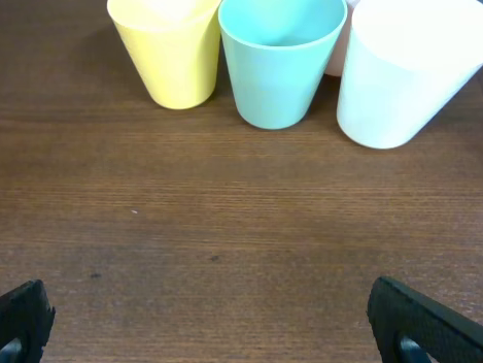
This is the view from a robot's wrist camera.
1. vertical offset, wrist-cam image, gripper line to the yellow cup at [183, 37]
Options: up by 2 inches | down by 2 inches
up by 2 inches
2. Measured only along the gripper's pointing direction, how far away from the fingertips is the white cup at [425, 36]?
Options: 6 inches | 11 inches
6 inches
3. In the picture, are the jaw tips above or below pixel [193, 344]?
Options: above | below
above
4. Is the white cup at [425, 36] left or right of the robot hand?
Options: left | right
right
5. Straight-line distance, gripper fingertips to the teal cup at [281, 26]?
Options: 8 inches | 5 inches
8 inches
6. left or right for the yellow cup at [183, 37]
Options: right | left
left
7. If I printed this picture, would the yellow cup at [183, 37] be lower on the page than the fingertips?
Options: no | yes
no
